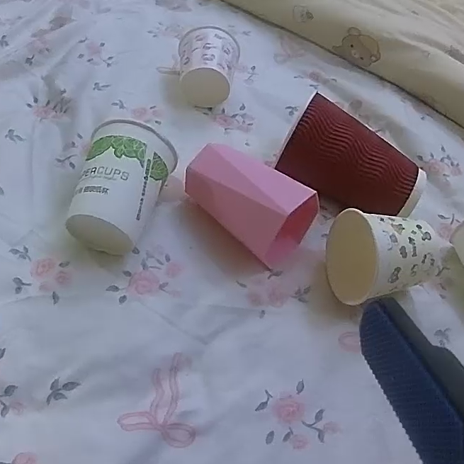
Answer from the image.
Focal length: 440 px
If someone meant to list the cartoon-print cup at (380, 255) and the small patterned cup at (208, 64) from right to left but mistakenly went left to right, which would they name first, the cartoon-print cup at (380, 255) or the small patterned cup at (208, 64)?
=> The small patterned cup.
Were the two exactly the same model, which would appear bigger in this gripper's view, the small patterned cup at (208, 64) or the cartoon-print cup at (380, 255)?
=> The cartoon-print cup.
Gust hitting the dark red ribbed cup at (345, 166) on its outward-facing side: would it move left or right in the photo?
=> Left.
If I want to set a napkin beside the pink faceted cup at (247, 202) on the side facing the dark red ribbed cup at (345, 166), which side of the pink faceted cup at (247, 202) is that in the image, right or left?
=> Right.
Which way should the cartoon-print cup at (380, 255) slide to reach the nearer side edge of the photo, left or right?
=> Right.
